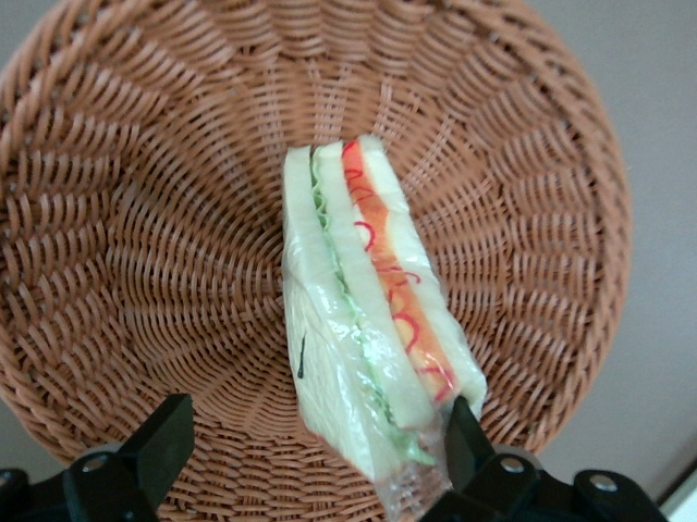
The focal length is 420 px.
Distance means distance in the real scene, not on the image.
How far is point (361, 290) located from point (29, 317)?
155mm

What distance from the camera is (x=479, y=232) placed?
22.9 cm

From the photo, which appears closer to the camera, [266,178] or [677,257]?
[266,178]

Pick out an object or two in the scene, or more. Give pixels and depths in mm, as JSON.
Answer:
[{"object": "sandwich", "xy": [364, 348], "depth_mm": 145}]

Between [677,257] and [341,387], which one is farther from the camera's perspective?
[677,257]

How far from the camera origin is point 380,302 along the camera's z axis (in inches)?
6.00

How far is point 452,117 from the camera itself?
210mm

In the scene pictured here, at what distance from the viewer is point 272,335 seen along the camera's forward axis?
236 millimetres

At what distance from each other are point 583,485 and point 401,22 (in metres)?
0.170

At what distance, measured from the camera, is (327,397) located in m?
0.152

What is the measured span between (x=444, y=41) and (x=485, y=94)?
0.030 metres

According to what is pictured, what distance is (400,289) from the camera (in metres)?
0.156

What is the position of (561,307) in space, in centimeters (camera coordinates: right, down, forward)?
(10.8, 2.1, 21.6)

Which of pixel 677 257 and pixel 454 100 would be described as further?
pixel 677 257

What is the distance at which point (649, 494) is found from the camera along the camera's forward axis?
313 mm

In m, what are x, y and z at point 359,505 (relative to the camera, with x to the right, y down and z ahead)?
(0.005, 0.137, 0.241)

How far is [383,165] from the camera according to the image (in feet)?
0.606

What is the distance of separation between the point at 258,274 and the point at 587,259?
0.165 meters
